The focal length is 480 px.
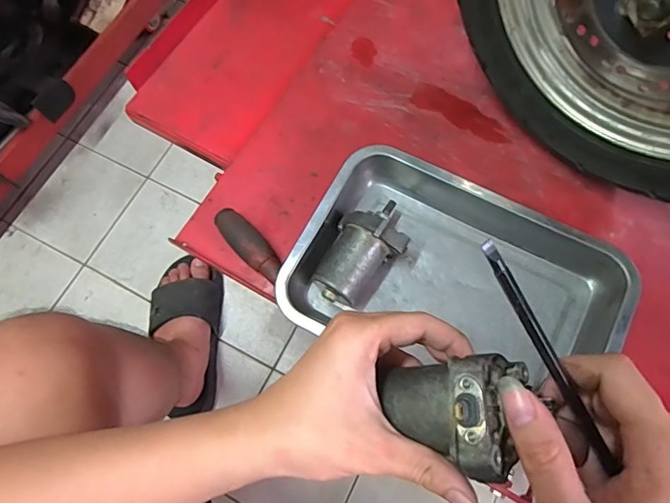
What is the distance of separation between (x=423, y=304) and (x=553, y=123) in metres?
0.235

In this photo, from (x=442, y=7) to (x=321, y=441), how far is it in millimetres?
572

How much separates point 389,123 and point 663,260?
333 millimetres

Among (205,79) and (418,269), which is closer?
(418,269)

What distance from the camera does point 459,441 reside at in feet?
0.747

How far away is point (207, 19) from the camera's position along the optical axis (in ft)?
2.085

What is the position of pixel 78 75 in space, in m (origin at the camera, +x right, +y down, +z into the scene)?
(-0.481, -0.330, 0.892)

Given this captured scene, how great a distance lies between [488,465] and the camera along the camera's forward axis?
0.216 m

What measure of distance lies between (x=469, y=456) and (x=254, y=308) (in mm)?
646

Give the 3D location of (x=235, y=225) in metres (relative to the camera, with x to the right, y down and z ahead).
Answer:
(-0.103, -0.027, 0.494)

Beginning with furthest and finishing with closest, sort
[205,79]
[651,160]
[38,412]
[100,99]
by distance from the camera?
[100,99], [205,79], [651,160], [38,412]

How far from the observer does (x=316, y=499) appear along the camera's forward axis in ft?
2.365

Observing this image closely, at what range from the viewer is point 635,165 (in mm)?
465

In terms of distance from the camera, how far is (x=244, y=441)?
0.817 ft

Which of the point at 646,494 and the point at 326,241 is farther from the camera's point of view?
the point at 326,241

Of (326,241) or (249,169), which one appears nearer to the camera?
(326,241)

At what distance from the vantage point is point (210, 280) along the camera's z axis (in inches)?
32.05

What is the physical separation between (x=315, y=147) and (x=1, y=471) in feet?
1.364

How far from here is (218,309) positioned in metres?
0.796

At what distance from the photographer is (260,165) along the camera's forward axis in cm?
54.8

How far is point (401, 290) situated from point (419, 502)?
0.414 m

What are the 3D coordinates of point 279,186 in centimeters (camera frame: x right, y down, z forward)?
(-6.3, -7.3, 53.8)

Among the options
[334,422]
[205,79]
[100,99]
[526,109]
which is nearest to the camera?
[334,422]
